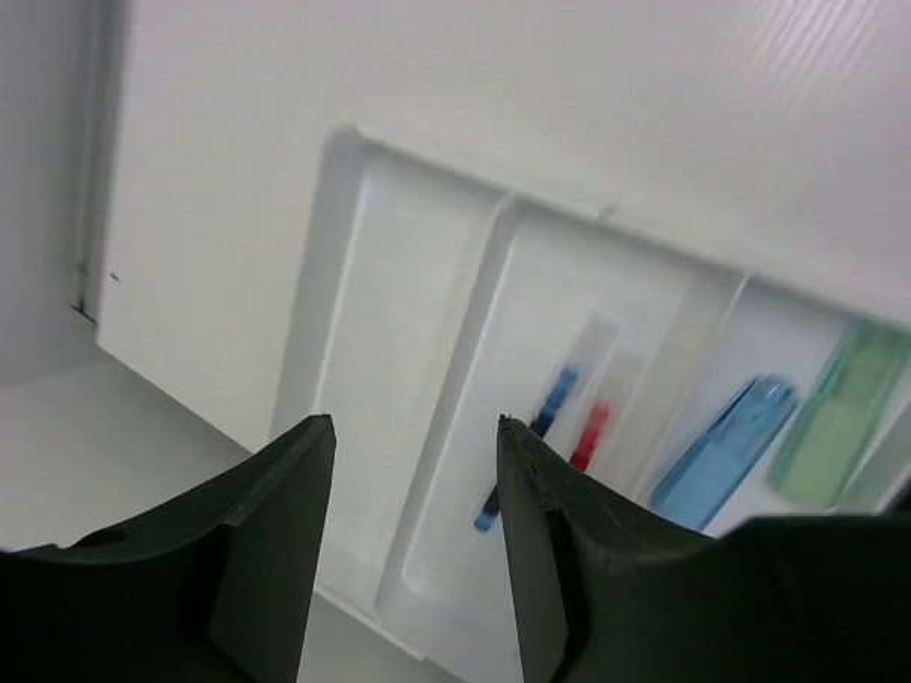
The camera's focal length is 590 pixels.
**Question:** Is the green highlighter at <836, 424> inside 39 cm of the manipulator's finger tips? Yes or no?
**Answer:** yes

